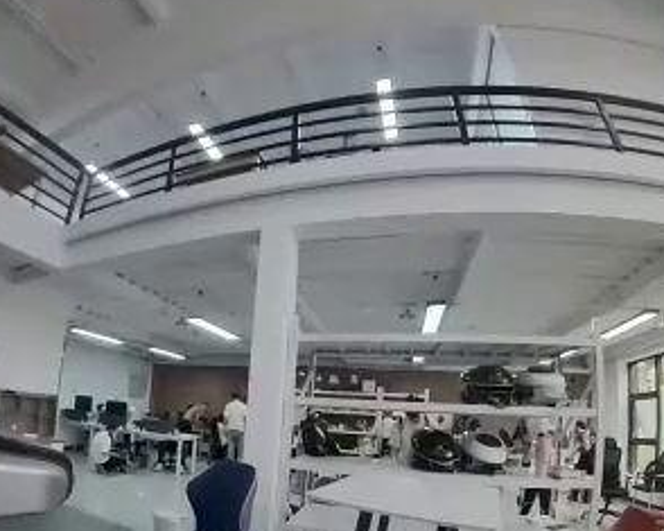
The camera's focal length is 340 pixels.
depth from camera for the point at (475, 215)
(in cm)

216.8 cm.

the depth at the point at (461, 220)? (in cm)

222.8 cm.

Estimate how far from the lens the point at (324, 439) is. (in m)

2.130 m.

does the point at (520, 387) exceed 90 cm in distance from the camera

Yes.

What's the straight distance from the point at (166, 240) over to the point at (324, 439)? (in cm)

190.5 cm.

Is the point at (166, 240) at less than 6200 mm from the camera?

Yes.

